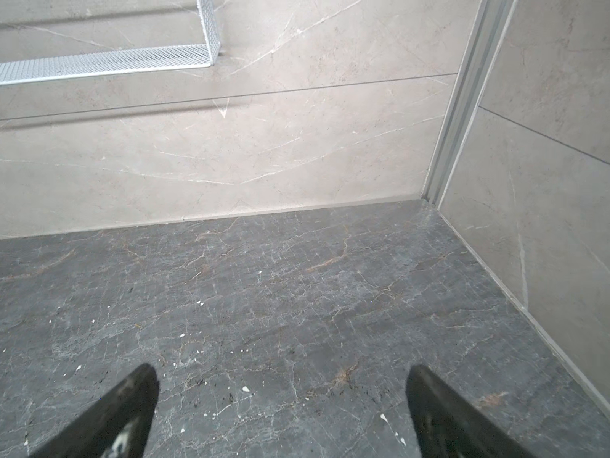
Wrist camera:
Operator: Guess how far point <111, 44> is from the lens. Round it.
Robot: 38 cm
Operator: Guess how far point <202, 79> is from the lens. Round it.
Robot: 43 cm
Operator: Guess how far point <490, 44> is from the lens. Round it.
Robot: 45 cm
